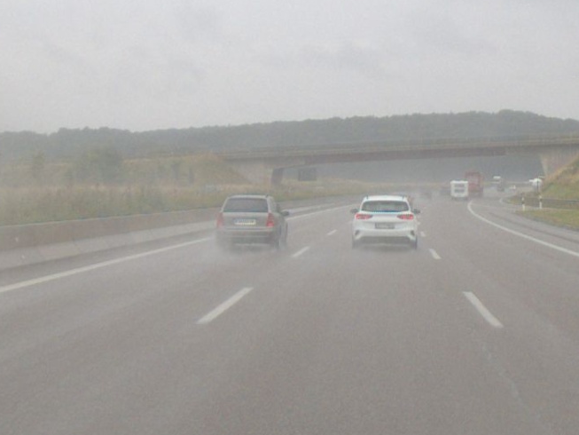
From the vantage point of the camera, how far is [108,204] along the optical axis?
40514 mm

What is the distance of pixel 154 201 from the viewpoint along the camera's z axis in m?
48.0

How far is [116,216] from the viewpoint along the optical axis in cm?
4049

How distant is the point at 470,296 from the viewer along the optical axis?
2143 centimetres

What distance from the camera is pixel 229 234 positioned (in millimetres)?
35946

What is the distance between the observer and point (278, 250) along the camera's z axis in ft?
118

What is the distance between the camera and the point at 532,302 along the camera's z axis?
67.2ft
